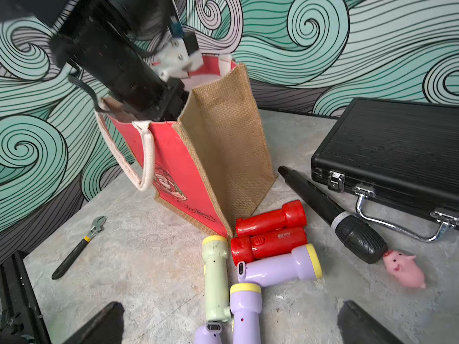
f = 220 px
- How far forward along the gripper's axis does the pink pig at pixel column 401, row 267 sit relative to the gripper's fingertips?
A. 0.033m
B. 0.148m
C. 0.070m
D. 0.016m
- B
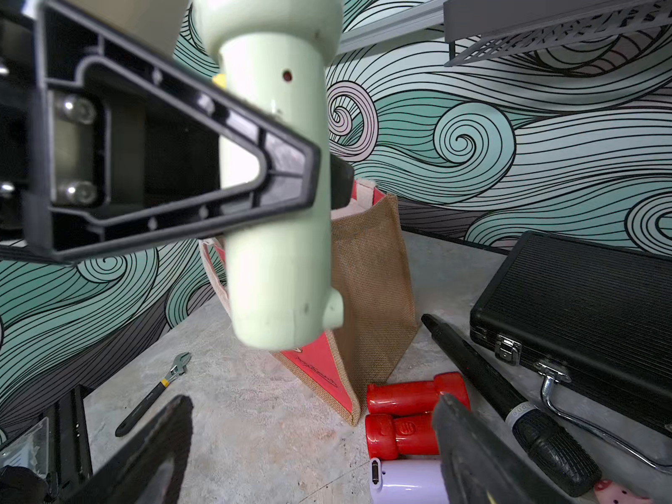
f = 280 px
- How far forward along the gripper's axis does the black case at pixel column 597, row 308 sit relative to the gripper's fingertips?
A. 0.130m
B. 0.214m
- B
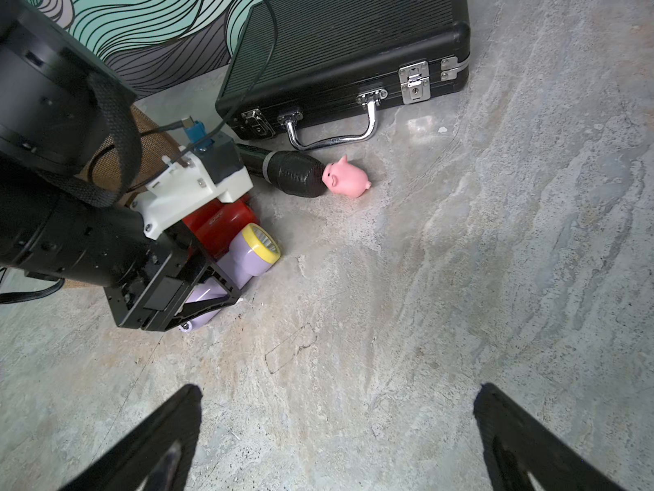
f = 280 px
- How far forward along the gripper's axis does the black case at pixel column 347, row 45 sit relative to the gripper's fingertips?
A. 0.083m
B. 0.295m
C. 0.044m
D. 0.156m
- B
